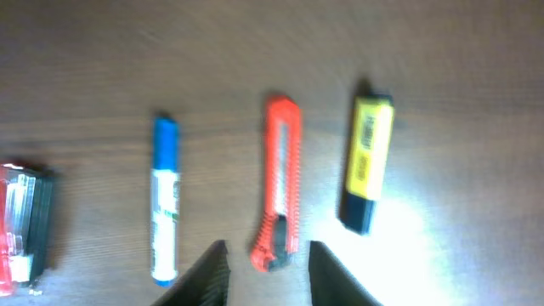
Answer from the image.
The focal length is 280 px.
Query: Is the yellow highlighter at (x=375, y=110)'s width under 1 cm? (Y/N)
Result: N
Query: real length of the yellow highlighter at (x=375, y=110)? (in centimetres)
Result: 11.2 cm
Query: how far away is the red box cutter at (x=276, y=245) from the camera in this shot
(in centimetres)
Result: 23.3 cm
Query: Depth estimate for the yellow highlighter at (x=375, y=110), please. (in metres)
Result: 0.208 m
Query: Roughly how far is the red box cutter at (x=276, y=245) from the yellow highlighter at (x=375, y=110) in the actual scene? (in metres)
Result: 0.135 m
